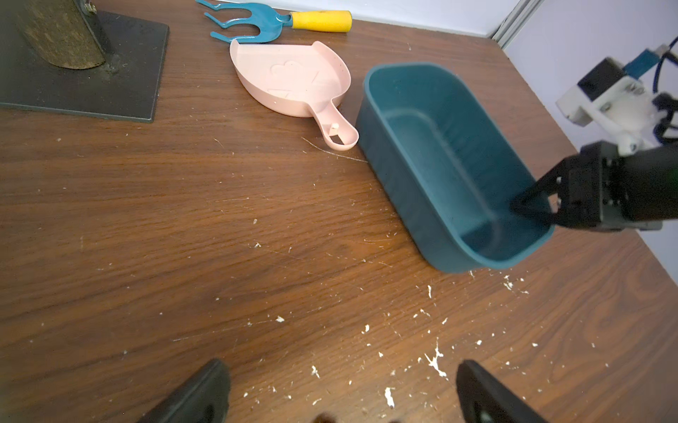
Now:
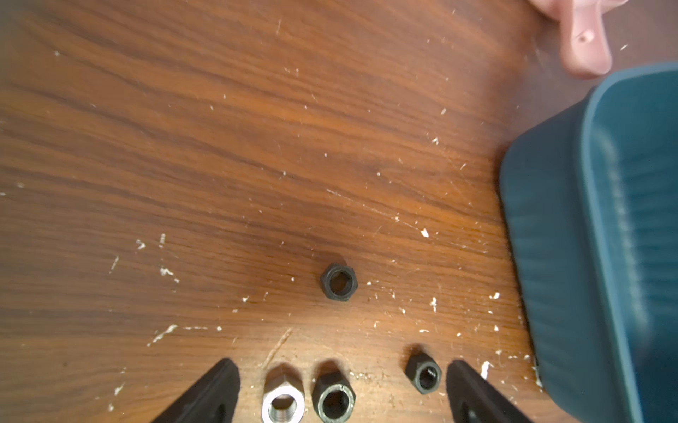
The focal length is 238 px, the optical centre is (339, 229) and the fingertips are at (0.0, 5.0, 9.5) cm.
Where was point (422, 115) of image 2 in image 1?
[238, 233]
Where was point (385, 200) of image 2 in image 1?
[231, 316]
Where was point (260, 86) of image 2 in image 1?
[77, 295]
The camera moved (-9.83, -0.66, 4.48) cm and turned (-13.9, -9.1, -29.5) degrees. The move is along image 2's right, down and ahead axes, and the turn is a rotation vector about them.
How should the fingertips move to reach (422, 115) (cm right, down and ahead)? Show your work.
In image 1: (238, 233)
Lens distortion: small
Without the rotation = (238, 233) rotated by (13.9, 9.1, 29.5) degrees = (301, 137)
Parallax in x = 301 - 422 = -121 px
Pixels from centre = 301 - 339 = -38 px
Depth = (focal length × move right - pixels from centre × move ahead) / parallax = (238 × (-9.83) - (-38) × 4.48) / (-121) = (-2339.54 - (-170.24)) / (-121) = -2169.3 / (-121) = 17.9 cm
Right of the camera ≈ 6.3 cm
Down from the camera ≈ -8.1 cm
From the fingertips = (right, down, depth) - fingertips = (6.3, -8.1, 17.9) - (0.0, 5.0, 9.5) = (6.3, -13.1, 8.4) cm
Would closing now pinch that exact spot? no
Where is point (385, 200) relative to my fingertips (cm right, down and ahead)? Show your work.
In image 1: (231, 316)
Lens distortion: small
Without the rotation = (231, 316) rotated by (13.9, 9.1, 29.5) degrees = (263, 205)
Parallax in x = 263 - 385 = -122 px
Pixels from centre = 263 - 339 = -76 px
Depth = (focal length × move right - pixels from centre × move ahead) / parallax = (238 × (-9.83) - (-76) × 4.48) / (-122) = (-2339.54 - (-340.48)) / (-122) = -1999.06 / (-122) = 16.4 cm
Right of the camera = (x - centre x) × depth / focal length = (385 - 339) × 16.4 / 238 = 3.2 cm
Down from the camera = (y - centre y) × depth / focal length = (200 - 229) × 16.4 / 238 = -2.0 cm
From the fingertips = (right, down, depth) - fingertips = (3.2, -2.0, 16.4) - (0.0, 5.0, 9.5) = (3.2, -7.0, 6.9) cm
Would closing now pinch that exact spot? no
